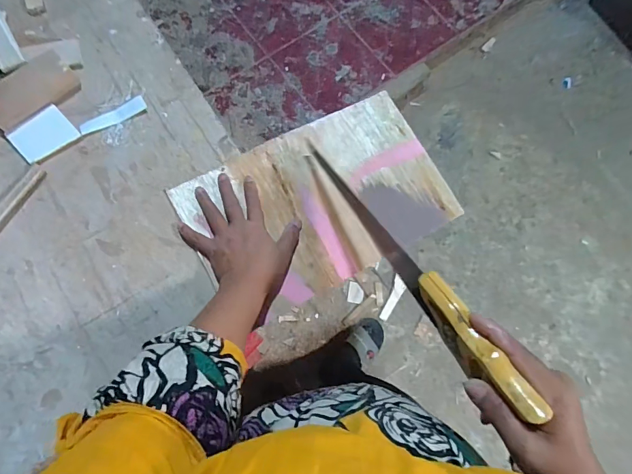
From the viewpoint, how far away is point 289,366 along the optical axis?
1221 millimetres

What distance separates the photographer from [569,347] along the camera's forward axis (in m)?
1.291

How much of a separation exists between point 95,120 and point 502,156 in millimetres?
1298

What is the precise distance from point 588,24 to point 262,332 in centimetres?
165.6

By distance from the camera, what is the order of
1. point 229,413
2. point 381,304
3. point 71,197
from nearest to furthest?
point 229,413, point 71,197, point 381,304

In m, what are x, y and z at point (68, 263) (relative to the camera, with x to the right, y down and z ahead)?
(-0.313, 0.033, 0.486)

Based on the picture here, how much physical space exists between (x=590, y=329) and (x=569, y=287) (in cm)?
14.5

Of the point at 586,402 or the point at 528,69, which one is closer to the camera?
the point at 586,402

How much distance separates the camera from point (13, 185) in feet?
1.629

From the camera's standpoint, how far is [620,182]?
4.692 feet

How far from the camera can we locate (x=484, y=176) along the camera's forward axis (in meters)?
1.375

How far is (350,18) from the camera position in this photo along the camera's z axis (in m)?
1.331

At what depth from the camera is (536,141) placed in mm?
1437

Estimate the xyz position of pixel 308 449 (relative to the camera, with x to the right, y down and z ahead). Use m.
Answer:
(-0.005, 0.125, 0.233)

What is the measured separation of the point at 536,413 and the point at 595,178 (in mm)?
1418

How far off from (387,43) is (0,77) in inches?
44.22

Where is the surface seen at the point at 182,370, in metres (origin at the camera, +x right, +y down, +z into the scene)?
(-0.113, 0.112, 0.328)

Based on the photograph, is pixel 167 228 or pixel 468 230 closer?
pixel 167 228

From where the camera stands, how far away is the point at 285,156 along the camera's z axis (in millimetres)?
563

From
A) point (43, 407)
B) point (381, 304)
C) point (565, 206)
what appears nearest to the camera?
point (43, 407)

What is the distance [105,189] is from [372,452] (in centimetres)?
46.4

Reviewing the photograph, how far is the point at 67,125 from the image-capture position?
1.732 feet
